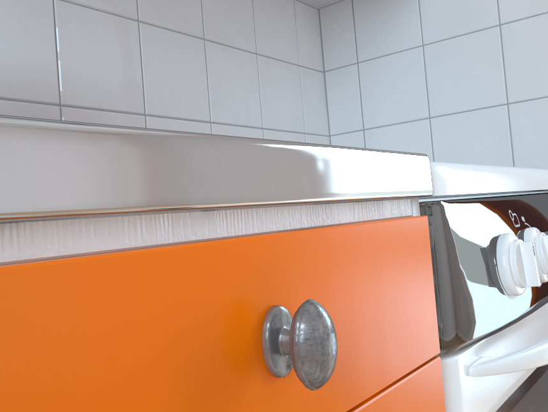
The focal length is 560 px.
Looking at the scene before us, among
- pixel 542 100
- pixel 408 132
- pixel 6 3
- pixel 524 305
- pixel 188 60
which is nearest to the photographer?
pixel 524 305

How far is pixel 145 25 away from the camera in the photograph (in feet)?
3.62

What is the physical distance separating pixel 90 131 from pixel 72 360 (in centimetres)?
8

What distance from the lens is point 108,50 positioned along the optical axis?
1.03 meters

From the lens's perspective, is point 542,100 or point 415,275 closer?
point 415,275

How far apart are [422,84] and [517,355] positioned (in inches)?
42.2

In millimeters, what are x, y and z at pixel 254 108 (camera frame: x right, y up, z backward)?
(-47, 238, -1368)

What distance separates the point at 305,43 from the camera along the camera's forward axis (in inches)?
61.9

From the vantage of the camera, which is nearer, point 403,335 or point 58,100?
point 403,335

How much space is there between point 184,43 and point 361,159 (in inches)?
36.5

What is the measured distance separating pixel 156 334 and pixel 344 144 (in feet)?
4.69

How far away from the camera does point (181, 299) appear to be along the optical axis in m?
0.22

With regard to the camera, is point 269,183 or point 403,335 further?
point 403,335

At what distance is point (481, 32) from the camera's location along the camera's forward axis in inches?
54.1

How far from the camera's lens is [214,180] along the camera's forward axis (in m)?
0.25

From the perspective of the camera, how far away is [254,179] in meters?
0.27

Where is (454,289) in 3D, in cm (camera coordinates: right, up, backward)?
(14, -7, -46)

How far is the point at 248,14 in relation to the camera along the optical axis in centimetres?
138

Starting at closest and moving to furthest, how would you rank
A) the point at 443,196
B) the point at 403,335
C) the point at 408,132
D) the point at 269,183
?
the point at 269,183, the point at 403,335, the point at 443,196, the point at 408,132

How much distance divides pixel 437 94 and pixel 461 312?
108 cm

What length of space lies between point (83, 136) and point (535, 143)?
130 centimetres

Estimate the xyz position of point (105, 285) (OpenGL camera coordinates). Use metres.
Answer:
(-0.06, -0.03, -0.20)

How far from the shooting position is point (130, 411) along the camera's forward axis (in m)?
0.20
